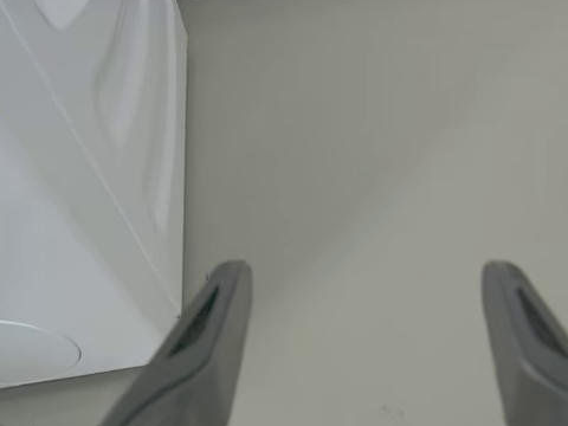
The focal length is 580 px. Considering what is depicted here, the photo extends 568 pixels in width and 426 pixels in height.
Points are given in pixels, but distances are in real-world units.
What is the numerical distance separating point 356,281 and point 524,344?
455 millimetres

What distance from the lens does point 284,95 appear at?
718 mm

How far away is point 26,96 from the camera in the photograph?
30.2 cm

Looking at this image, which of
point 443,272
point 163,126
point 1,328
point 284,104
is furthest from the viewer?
point 284,104

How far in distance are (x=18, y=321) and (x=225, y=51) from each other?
48.9 centimetres

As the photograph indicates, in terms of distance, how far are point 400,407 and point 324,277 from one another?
14.4cm

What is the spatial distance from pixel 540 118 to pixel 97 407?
0.535m

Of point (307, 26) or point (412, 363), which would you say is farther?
point (307, 26)

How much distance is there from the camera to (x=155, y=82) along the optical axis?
59.3cm

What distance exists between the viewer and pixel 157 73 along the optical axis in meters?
0.610

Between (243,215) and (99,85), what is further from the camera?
(243,215)

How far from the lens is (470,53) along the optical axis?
0.717 m

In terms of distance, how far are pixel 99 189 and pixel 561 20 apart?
639mm

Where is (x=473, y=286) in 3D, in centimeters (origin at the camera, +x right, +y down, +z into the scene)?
(17.3, 6.7, 51.4)

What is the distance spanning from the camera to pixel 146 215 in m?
0.471

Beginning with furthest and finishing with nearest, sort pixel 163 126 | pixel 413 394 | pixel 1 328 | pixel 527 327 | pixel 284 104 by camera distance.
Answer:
pixel 284 104 → pixel 163 126 → pixel 413 394 → pixel 1 328 → pixel 527 327

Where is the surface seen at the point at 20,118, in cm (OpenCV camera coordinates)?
(-12.3, -4.4, 29.2)

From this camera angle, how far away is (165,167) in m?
0.569

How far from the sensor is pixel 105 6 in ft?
1.518

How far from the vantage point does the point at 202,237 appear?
1.964 ft

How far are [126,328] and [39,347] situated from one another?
0.065 metres

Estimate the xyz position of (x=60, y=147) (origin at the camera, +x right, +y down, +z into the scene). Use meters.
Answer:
(-0.119, -0.035, 0.332)

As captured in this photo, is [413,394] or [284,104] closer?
[413,394]
